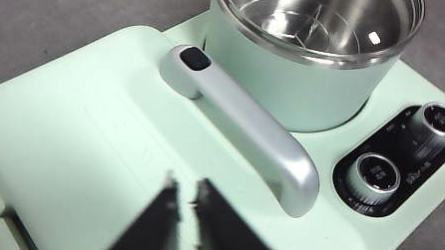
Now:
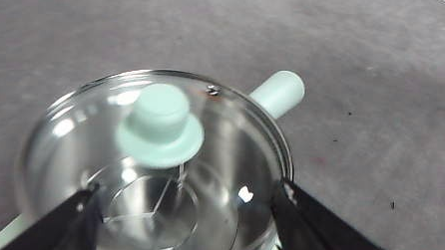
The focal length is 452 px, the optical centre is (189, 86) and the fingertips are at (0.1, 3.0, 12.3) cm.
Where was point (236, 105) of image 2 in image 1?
out of view
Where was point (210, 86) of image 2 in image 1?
out of view
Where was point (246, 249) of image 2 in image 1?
[373, 53]
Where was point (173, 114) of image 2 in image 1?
out of view
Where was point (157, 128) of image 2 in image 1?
out of view
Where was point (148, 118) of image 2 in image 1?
out of view
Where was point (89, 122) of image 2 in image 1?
out of view
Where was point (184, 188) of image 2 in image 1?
[316, 29]
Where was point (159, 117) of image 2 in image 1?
out of view
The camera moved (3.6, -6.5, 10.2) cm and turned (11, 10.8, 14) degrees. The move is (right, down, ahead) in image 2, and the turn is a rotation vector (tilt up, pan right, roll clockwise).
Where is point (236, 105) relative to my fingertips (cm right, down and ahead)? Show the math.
Match in image 1: out of view, so can't triangulate
Depth ≈ 31.9 cm
Right of the camera = (x − centre x) × depth / focal length = (236 − 189) × 31.9 / 452 = 3.3 cm
Down from the camera = (y − centre y) × depth / focal length = (105 − 86) × 31.9 / 452 = 1.3 cm
From the fingertips = (right, down, depth) − fingertips = (3.3, 1.3, 31.9) − (0.1, 3.0, 12.3) = (3.2, -1.7, 19.6) cm
Between the fingers? no
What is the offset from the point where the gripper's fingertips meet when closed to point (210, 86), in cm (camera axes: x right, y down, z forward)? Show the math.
Match in image 1: out of view, so can't triangulate
Depth ≈ 32.9 cm
Right of the camera = (x − centre x) × depth / focal length = (210 − 189) × 32.9 / 452 = 1.5 cm
Down from the camera = (y − centre y) × depth / focal length = (86 − 86) × 32.9 / 452 = 0.0 cm
From the fingertips = (right, down, depth) − fingertips = (1.5, 0.0, 32.9) − (0.1, 3.0, 12.3) = (1.4, -3.0, 20.6) cm
Between the fingers? no
